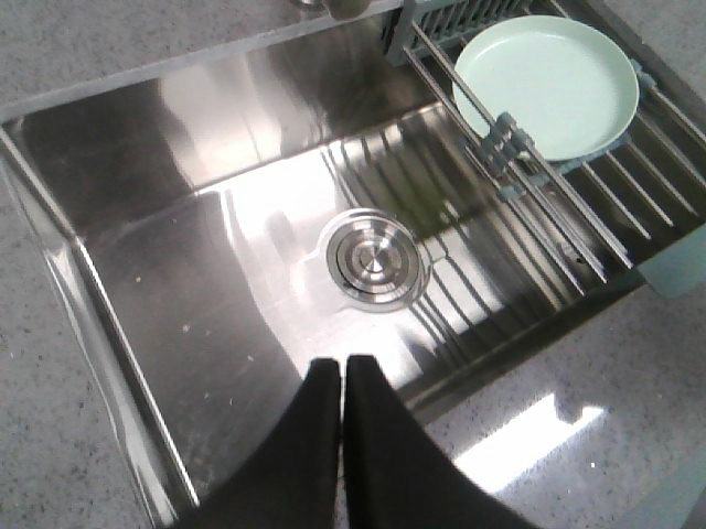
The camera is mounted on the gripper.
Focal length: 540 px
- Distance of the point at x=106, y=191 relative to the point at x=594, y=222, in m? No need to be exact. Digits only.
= 0.44
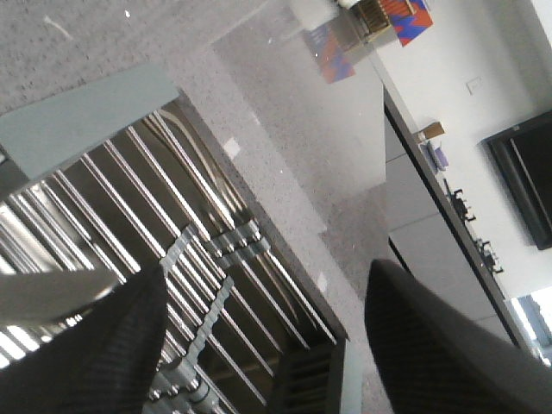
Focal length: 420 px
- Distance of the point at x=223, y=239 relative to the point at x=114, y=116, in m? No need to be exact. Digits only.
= 0.16
